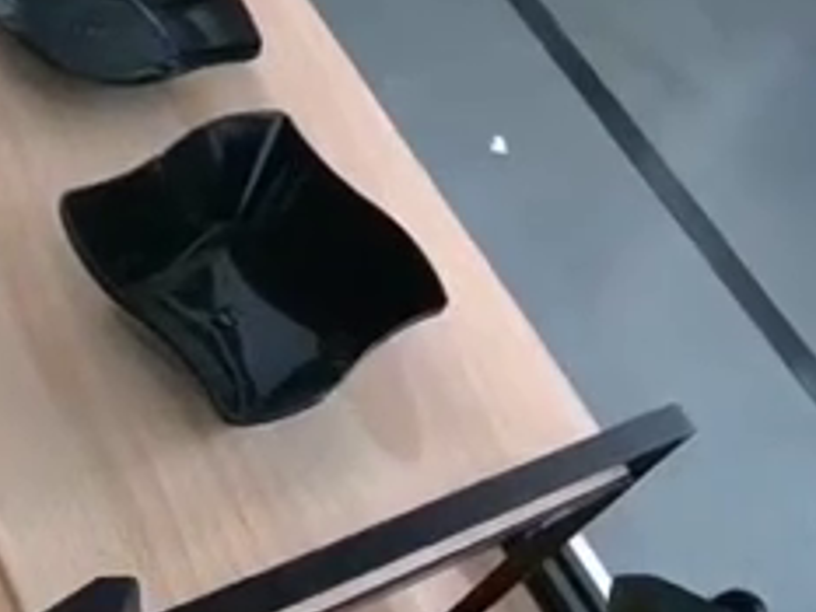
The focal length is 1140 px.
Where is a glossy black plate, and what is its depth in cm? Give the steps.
Position in the image: (243, 250)
Edges: (159, 157), (351, 366)
Span in the image = sqrt((351 - 159)^2 + (366 - 157)^2) = 284 px
Physical span ≈ 8.5 cm
Depth = focal length * physical span / span in the image = 1140 * 8.5 / 284 = 34.1 cm
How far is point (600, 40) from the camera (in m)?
2.201
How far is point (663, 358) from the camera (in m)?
1.819
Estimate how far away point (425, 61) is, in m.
2.025
